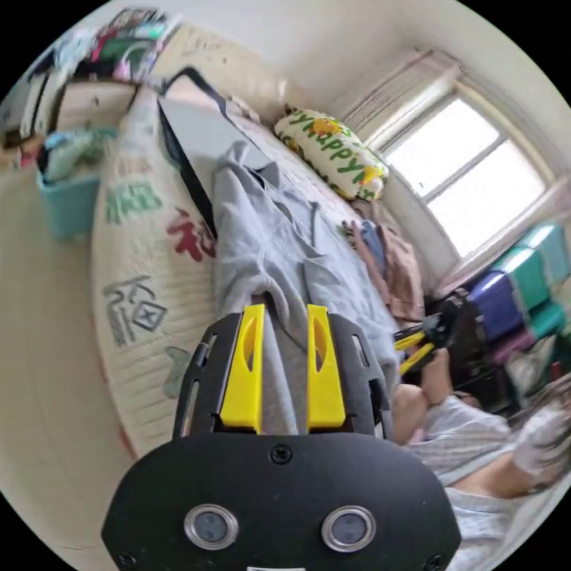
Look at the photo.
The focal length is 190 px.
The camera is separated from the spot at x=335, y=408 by 0.060 meters.
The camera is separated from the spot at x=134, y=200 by 0.238 meters.
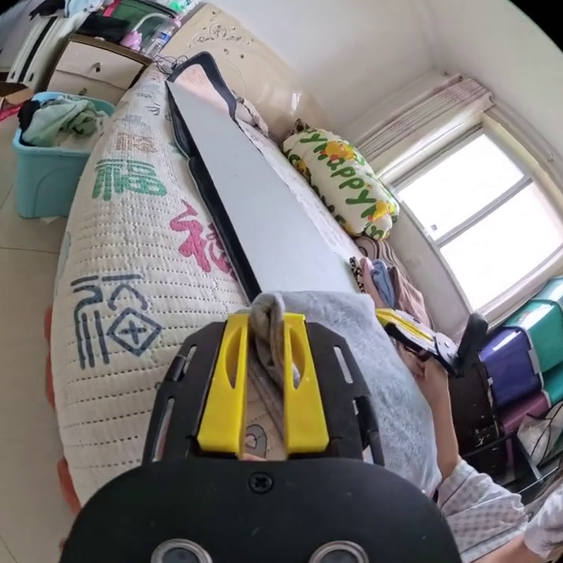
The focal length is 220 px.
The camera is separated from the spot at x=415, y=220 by 1.803 meters.
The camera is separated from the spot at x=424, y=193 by 1.932 meters.
